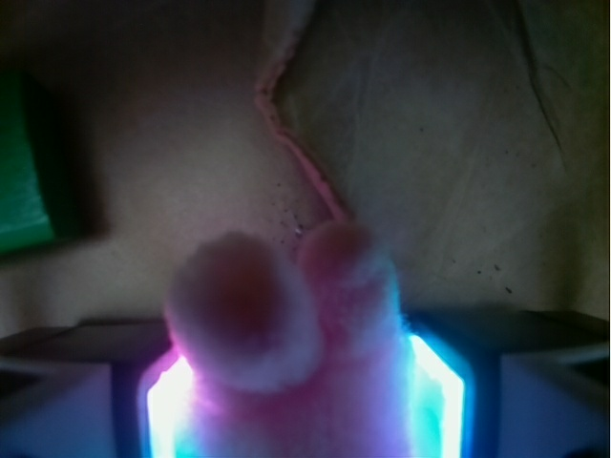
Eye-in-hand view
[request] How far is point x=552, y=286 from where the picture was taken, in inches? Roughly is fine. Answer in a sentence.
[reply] Measured from the camera, point x=552, y=286 is 3in away.
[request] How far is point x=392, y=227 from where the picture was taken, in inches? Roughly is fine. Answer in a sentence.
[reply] Measured from the camera, point x=392, y=227 is 3in away.
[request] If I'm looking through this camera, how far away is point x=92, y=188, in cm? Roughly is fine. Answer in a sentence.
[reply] The camera sees point x=92, y=188 at a depth of 6cm.
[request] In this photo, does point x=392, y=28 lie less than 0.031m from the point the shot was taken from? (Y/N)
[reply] N
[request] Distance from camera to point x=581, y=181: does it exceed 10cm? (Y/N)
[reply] N
